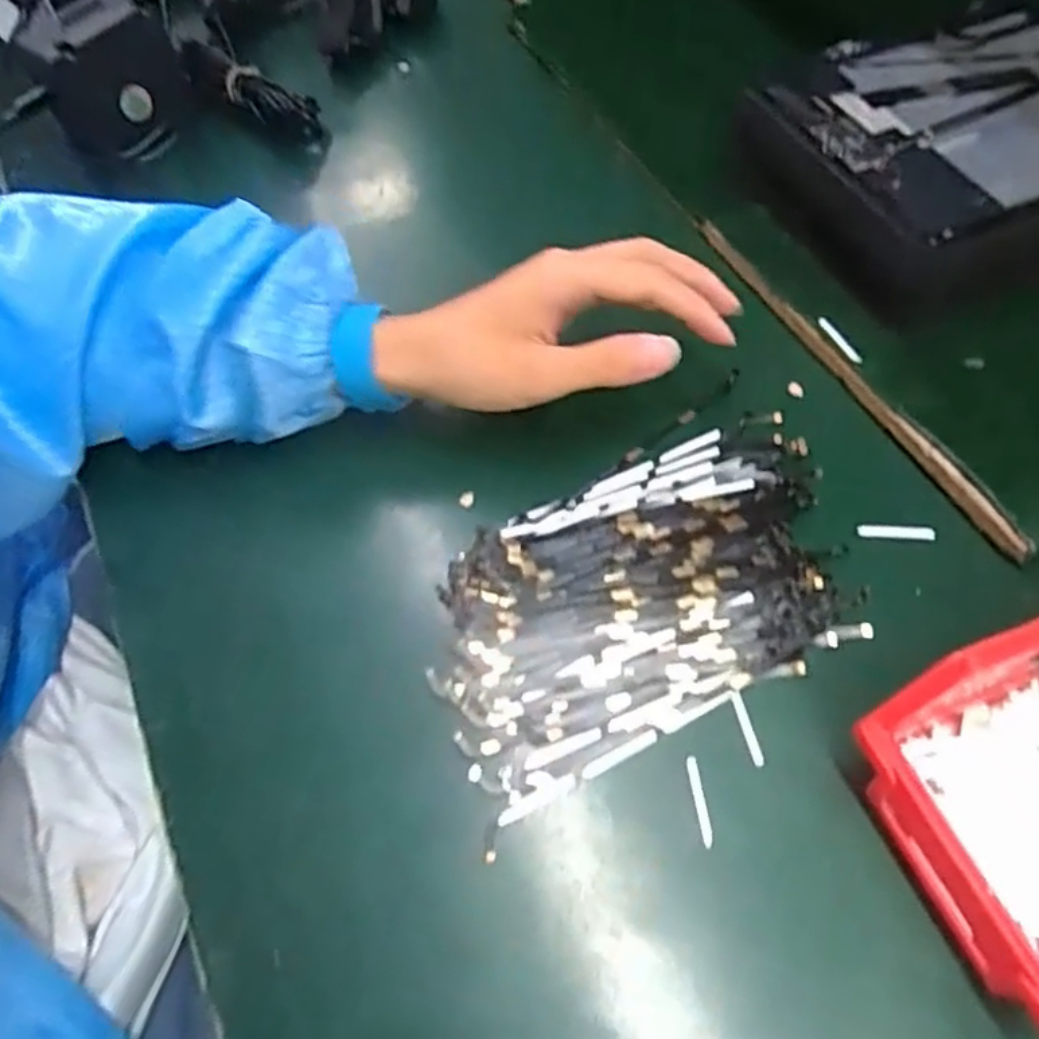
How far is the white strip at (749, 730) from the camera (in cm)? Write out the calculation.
Edges: (734, 692), (761, 767)
Real size: about 3.1 cm
Size in the image = sqrt((761 - 734)^2 + (767 - 692)^2) = 80 px
Focal length: about 830 px
Depth = focal length * real size / size in the image = 830 * 3.1 / 80 = 32.2 cm
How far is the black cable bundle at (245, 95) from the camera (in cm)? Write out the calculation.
Edges: (180, 57), (328, 136)
Real size: about 10.6 cm
Size in the image = sqrt((328 - 180)^2 + (136 - 57)^2) = 168 px
Depth = focal length * real size / size in the image = 830 * 10.6 / 168 = 52.4 cm
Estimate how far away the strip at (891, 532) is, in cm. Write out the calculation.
Edges: (855, 530), (935, 534)
Real size: about 3.5 cm
Size in the image = sqrt((935 - 855)^2 + (534 - 530)^2) = 80 px
Depth = focal length * real size / size in the image = 830 * 3.5 / 80 = 36.3 cm
